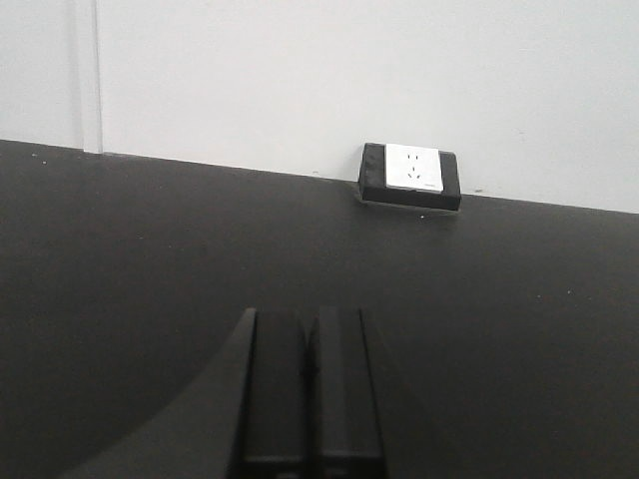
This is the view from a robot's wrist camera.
* **distant one of the spot at pixel (331, 365), the spot at pixel (208, 184):** the spot at pixel (208, 184)
* **depth at the spot at pixel (609, 215):** 32.3 in
* **the spot at pixel (182, 264) camera depth:** 19.8 in
* **camera depth of the spot at pixel (481, 106):** 30.6 in
* **the spot at pixel (298, 175) depth (from camera):** 32.5 in
